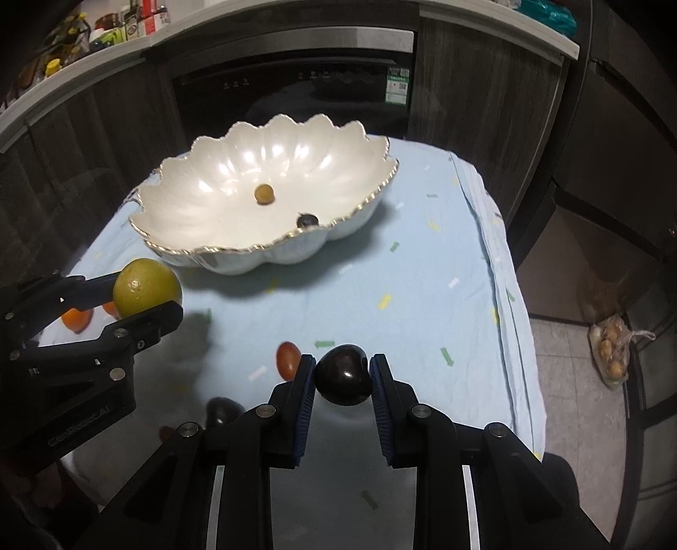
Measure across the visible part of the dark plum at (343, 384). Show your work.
Physical span ≈ 2.7 cm
Endpoints: (335, 347), (348, 406)
Span in the image = √((348 - 335)² + (406 - 347)²) = 60 px
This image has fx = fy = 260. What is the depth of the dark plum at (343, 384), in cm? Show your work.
Depth = focal length · physical span / span in the image = 260 · 2.7 / 60 = 11.7 cm
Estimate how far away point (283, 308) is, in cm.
20.3
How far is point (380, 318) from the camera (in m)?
0.197
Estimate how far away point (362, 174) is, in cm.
26.8
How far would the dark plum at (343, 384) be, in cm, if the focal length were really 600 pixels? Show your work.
Depth = focal length · physical span / span in the image = 600 · 2.7 / 60 = 27.0 cm
